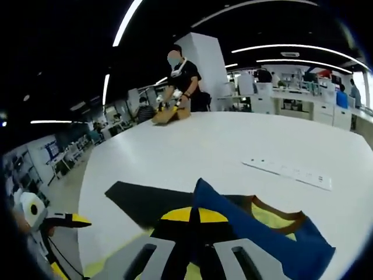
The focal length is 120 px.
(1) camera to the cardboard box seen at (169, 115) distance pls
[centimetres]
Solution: Estimated at 106.4 cm.
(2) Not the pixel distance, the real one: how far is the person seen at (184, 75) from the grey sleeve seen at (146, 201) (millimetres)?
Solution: Somewhere around 1328 mm.
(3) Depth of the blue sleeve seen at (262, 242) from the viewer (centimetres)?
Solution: Its depth is about 13.0 cm.
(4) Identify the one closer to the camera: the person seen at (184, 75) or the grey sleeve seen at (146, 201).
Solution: The nearer one is the grey sleeve.
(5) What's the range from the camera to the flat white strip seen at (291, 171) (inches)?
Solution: I'd say 10.3 in.
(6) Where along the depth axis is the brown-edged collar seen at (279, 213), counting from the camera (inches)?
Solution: The brown-edged collar seen at (279, 213) sits about 6.9 in away.
